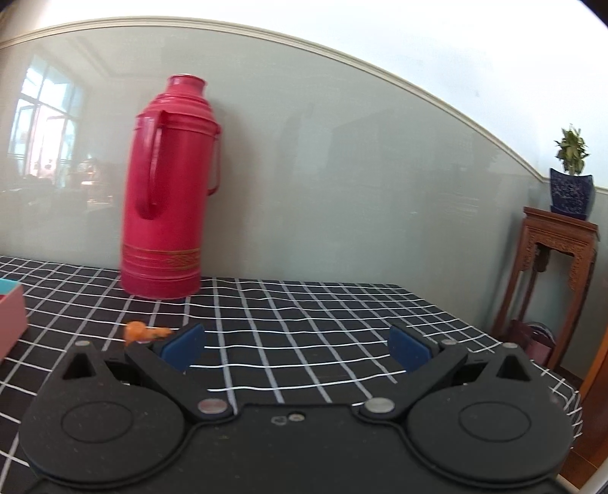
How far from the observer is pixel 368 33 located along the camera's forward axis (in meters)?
0.553

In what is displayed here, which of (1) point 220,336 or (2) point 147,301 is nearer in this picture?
(1) point 220,336

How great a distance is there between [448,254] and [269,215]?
0.568 meters

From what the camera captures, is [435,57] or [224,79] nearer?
[224,79]

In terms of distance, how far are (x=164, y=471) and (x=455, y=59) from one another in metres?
1.079

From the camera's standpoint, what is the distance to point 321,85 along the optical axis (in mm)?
545

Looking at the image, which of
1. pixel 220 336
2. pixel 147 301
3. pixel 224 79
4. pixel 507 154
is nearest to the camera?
pixel 220 336

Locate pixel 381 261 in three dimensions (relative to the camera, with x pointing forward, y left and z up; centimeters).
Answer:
(69.6, -21.5, -0.9)

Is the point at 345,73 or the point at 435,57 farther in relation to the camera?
the point at 435,57

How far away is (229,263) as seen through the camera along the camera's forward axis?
1.869ft

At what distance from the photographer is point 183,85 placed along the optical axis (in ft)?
1.193

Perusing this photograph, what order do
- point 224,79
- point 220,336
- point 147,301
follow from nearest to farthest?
1. point 220,336
2. point 147,301
3. point 224,79

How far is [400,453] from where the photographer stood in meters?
0.041

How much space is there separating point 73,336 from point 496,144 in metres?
1.223

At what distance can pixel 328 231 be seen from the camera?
0.627 meters

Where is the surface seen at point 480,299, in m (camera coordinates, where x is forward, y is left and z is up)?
(0.906, -0.699, -0.160)

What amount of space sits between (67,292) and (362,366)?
1.458 ft

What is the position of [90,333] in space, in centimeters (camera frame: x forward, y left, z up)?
(26.1, 24.6, -9.0)

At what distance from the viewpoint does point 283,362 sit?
30.7 centimetres

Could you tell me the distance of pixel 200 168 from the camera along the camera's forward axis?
1.306 ft

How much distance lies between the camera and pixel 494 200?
0.820 meters

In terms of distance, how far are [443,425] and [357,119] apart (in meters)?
0.660

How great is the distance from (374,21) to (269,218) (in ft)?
2.050
